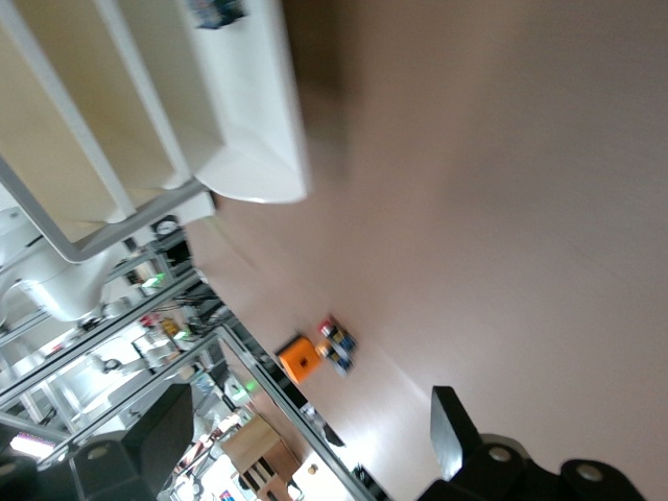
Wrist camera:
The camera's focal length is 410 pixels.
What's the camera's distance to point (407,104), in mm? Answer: Approximately 349 mm.
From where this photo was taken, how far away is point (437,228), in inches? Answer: Approximately 16.1 in.
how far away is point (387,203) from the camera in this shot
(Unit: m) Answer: Approximately 0.446 m.
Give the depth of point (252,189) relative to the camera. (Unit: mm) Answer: Approximately 461 mm.
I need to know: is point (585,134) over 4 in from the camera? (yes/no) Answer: Yes.
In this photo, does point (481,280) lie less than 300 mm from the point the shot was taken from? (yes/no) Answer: No.
